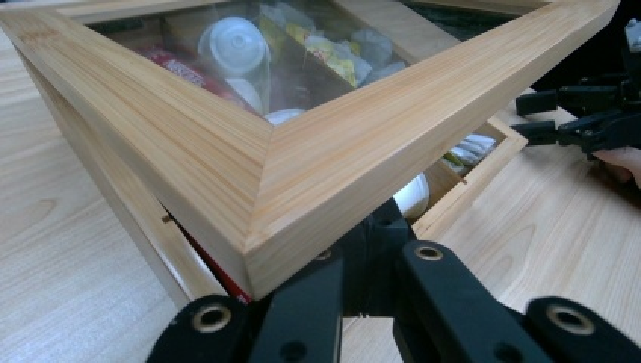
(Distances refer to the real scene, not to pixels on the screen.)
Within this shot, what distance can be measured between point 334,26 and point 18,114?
9.82 inches

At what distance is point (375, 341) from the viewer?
0.196 meters

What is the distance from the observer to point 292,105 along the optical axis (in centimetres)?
21.8

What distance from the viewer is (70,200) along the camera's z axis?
0.676 feet

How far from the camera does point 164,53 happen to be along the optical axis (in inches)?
8.31

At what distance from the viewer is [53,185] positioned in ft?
0.688

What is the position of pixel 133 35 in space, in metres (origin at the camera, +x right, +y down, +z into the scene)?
(-0.119, -0.094, 0.208)

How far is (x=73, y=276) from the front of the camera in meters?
0.181

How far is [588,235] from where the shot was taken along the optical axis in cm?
29.2

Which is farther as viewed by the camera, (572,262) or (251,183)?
(572,262)

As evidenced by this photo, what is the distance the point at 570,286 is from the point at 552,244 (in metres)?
0.037

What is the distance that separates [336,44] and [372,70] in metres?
0.040

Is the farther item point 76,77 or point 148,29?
point 148,29

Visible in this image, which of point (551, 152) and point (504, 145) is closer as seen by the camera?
point (504, 145)

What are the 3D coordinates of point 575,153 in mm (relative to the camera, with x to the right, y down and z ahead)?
(287, -32, 367)

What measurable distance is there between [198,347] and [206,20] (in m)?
0.233

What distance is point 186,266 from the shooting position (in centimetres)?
10.8
